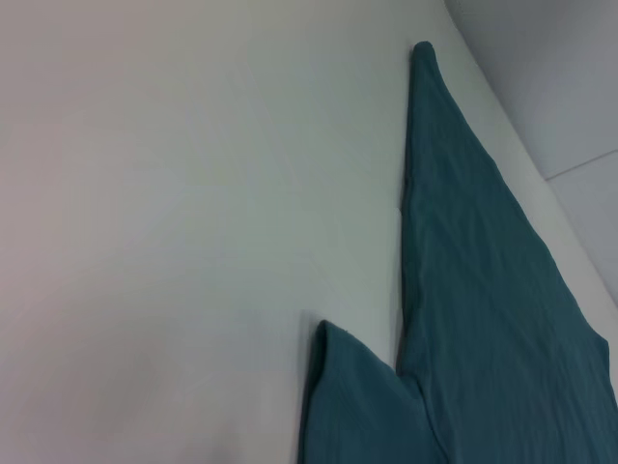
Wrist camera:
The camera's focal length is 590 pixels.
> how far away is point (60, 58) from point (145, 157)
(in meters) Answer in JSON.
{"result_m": 0.041}
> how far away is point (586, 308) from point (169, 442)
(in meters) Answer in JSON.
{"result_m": 0.814}
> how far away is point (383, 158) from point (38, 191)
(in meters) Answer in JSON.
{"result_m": 0.284}
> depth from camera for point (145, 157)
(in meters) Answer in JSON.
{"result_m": 0.212}
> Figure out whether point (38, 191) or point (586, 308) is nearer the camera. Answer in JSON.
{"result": "point (38, 191)"}
